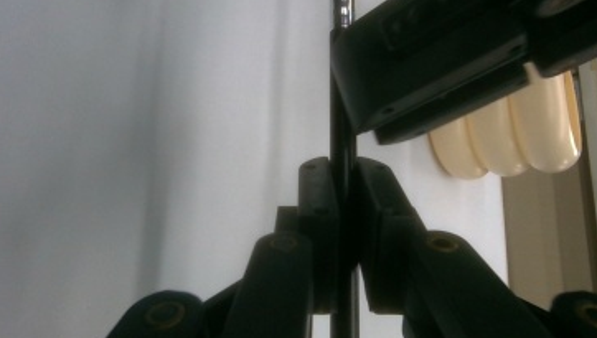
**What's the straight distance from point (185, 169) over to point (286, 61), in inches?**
3.0 in

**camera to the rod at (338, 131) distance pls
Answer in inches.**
3.8 in

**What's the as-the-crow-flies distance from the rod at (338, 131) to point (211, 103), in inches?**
2.7 in

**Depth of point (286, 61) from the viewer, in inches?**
7.0 in

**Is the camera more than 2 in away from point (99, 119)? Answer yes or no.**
yes

